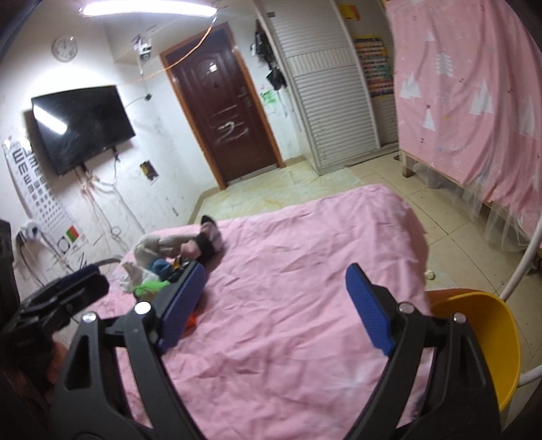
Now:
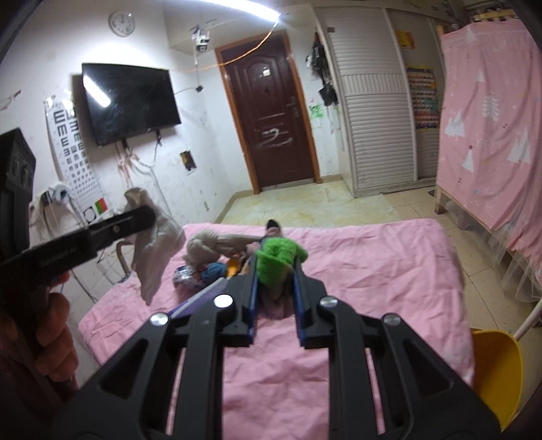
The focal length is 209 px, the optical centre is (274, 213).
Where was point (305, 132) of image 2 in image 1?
[260, 120]
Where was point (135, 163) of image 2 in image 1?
[97, 184]
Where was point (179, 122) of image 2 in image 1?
[133, 134]
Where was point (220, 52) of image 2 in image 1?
[165, 56]
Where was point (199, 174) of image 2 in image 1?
[162, 181]
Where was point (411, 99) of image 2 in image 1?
[362, 69]
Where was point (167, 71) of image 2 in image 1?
[114, 86]
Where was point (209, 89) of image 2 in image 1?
[159, 95]
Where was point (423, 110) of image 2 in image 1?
[376, 78]
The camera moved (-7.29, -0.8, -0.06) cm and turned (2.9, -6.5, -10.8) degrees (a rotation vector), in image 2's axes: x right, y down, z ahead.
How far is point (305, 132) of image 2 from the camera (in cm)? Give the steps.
In image 1: (260, 120)
Lens distortion: too large to triangulate
Depth by eye: about 242.9 cm
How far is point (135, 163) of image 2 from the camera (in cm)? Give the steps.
In image 1: (97, 184)
Lens distortion: too large to triangulate
Depth by eye: about 114.1 cm
